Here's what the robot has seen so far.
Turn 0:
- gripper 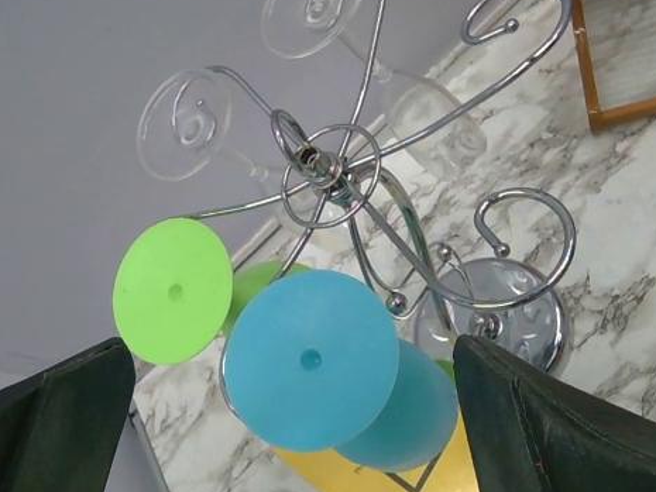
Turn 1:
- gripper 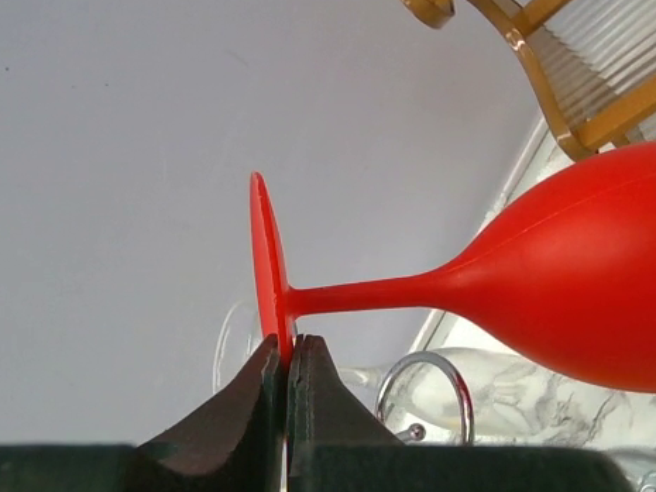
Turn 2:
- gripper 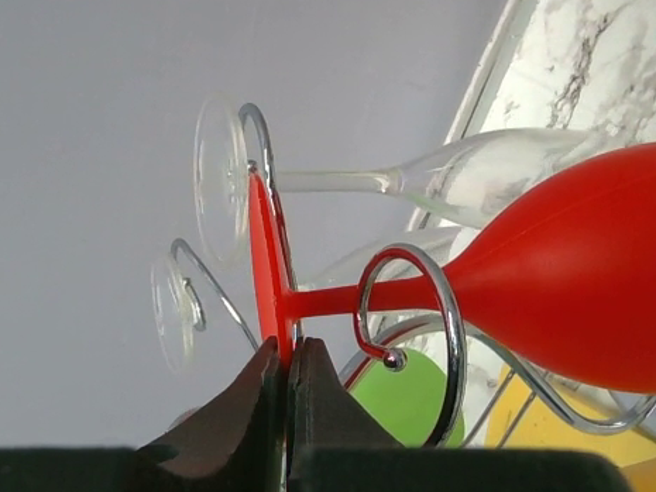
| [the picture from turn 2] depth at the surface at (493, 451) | 3.3 cm. |
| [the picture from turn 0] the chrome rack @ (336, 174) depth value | 27.2 cm. |
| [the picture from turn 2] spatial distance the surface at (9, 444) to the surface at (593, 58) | 67.7 cm. |
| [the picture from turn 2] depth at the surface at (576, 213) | 15.0 cm. |
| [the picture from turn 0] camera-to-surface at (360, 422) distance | 20.5 cm. |
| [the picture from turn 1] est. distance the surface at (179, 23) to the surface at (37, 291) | 23.7 cm. |
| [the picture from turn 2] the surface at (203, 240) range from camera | 54.2 cm. |
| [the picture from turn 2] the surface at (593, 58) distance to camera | 45.3 cm. |
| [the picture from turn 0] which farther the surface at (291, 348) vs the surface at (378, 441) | The surface at (378, 441). |
